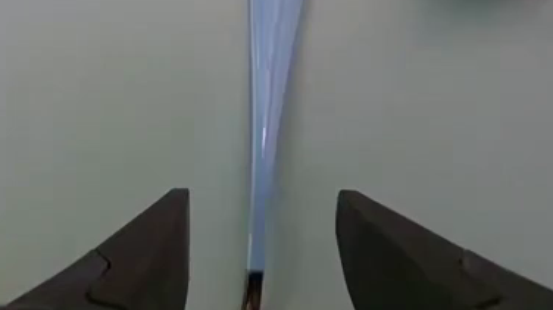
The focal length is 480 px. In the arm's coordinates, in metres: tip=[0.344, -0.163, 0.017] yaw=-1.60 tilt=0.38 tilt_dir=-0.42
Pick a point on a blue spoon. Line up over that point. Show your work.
Blue spoon: at (272, 78)
Spot straight below the gripper: (246, 196)
Gap right in the image ≈ 0.007 m
Gap up in the image ≈ 0.032 m
Image right, in the arm's axes = (cos(yaw), sin(yaw)) = (cos(-1.60), sin(-1.60)) = (-0.029, -1.000)
Image up, in the arm's axes = (-sin(yaw), cos(yaw)) = (1.000, -0.029)
Move = gap right × image right + gap up × image up = 0.007 × (-0.029, -1.000) + 0.032 × (1.000, -0.029) = (0.032, -0.008) m
New position = tip + move = (0.344, -0.163) + (0.032, -0.008) = (0.376, -0.171) m
Distance to move = √(0.032² + (-0.008)²) = 0.033 m
Lined up before the move (within 0.02 m)? 0.033 ≥ 0.02, so no
